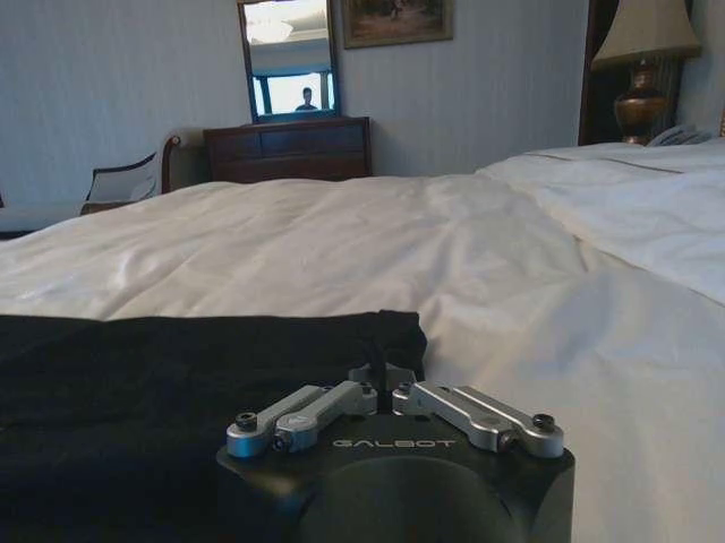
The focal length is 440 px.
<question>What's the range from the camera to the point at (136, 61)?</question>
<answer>~3.45 m</answer>
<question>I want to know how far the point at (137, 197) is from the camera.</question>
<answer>~3.10 m</answer>
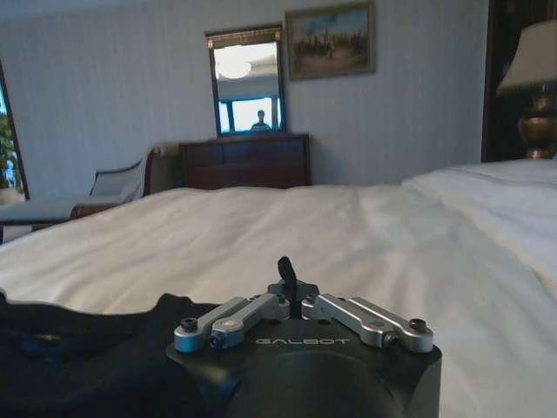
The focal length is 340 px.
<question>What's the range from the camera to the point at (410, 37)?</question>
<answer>~3.06 m</answer>
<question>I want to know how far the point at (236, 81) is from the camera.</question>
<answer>~3.32 m</answer>
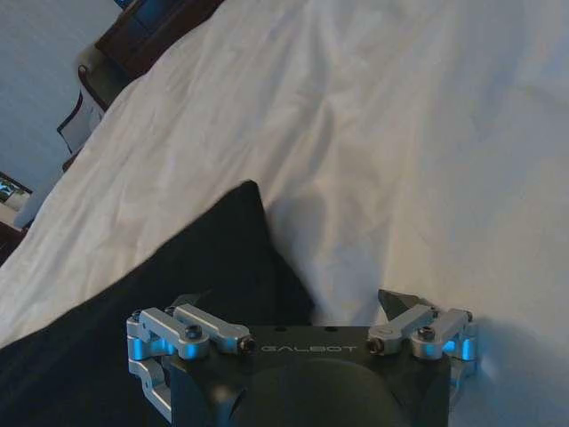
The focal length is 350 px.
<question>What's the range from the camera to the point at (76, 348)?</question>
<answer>~0.32 m</answer>
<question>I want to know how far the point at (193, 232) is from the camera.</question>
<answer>~0.31 m</answer>
